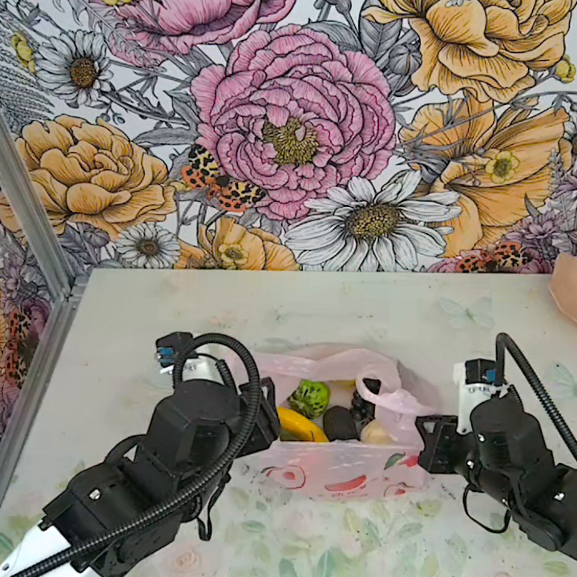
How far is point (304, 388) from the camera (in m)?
0.986
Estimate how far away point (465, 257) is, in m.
1.250
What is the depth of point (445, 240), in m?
1.213
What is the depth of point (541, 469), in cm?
63.7
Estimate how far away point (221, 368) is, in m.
0.553
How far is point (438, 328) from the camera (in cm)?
115.7
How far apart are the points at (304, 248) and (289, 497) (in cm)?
51.0
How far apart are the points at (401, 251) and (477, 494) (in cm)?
51.4
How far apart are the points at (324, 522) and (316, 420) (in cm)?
16.4
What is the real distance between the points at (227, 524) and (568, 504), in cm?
51.1
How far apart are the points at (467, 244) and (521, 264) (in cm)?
13.6
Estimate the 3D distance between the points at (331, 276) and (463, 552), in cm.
61.3
